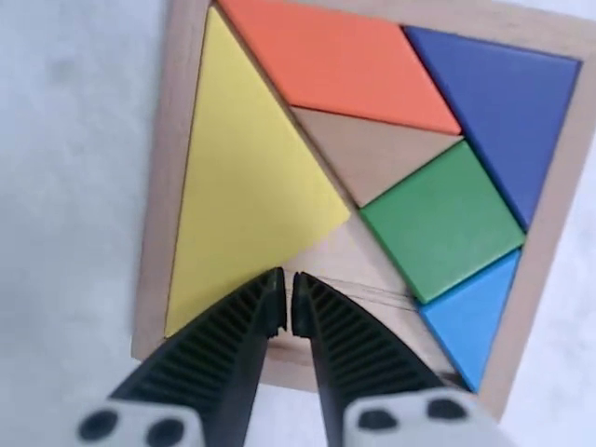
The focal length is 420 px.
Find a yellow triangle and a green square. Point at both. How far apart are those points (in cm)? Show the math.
Yellow triangle: at (259, 200), depth ~ 12.7 cm
Green square: at (443, 223), depth ~ 12.4 cm
Gap in the image plane ~ 5.5 cm
Depth gap = 12.7 - 12.4 = 0.3 cm
Distance = sqrt(gap in the image plane**2 + depth gap**2) = sqrt(5.5**2 + 0.3**2) = 5.5 cm
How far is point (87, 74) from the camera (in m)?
0.13
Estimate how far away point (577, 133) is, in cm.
12.0
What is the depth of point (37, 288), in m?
0.14
